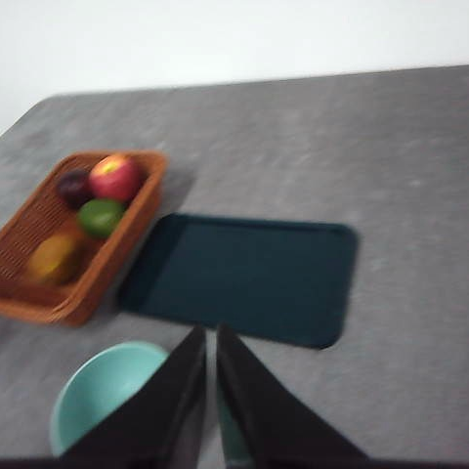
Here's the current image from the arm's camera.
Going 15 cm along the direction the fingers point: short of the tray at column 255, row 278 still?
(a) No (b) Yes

b

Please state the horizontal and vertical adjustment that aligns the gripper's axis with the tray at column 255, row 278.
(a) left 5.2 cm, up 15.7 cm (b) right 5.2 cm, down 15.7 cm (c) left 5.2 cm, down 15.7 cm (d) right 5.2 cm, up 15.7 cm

b

